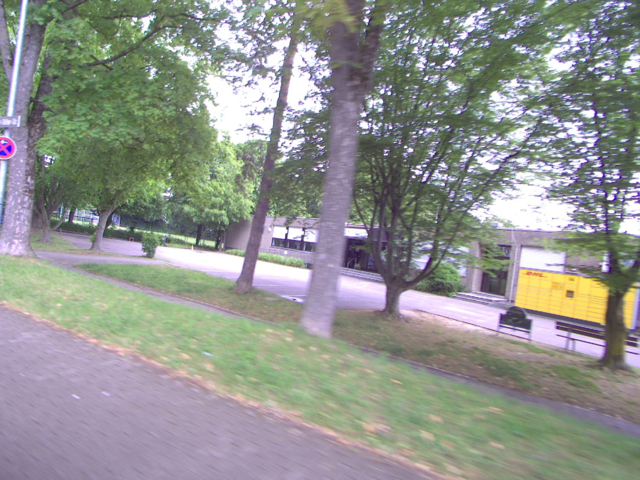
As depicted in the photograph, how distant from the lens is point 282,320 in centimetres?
1173

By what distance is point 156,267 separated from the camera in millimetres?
19058

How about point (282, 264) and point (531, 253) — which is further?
point (282, 264)

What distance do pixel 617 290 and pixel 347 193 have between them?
8.48 metres

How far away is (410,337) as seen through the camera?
37.7 ft

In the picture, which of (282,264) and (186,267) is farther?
(282,264)

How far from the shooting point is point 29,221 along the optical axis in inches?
397

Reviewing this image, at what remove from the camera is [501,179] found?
962 cm

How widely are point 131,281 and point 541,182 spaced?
14958 mm

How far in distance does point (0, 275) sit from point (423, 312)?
14.5 m

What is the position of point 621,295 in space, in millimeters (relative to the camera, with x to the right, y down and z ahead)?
(7450, 1334, 10205)

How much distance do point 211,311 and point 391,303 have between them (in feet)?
19.8

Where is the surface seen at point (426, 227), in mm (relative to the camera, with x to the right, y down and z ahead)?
(2792, -325, 10602)

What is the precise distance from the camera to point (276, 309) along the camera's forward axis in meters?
12.7

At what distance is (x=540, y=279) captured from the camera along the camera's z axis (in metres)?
19.2

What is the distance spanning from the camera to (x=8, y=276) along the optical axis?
6816 millimetres

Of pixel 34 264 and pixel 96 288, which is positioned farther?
pixel 34 264

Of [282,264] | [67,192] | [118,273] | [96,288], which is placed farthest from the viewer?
[282,264]

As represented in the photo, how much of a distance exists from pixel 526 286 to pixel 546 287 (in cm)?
86

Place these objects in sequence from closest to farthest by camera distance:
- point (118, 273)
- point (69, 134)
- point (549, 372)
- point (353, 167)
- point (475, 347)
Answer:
1. point (353, 167)
2. point (69, 134)
3. point (549, 372)
4. point (475, 347)
5. point (118, 273)

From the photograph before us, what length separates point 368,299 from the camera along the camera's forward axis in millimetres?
18034

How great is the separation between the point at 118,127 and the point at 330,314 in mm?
8347

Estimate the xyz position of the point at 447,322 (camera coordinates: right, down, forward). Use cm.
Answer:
(473, 296, 1495)
